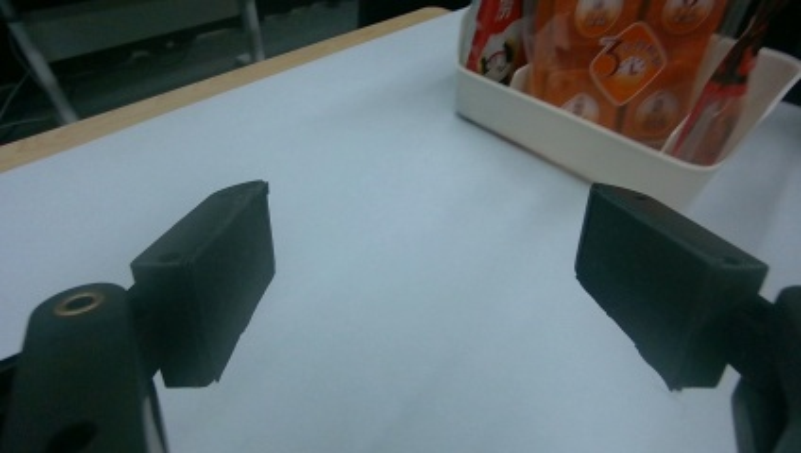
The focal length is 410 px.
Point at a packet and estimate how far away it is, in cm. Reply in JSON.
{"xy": [616, 50], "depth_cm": 31.4}
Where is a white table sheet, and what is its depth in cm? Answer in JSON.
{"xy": [429, 342], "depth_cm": 22.5}
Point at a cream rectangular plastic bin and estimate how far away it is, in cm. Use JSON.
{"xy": [584, 148], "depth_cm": 31.4}
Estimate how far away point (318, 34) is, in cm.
218.1
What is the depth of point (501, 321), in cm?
23.7
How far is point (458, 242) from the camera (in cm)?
28.0
